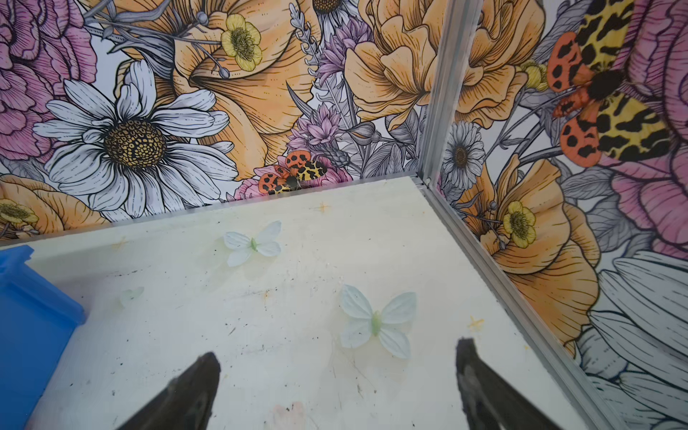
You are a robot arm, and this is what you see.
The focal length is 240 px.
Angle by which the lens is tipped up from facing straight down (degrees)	49
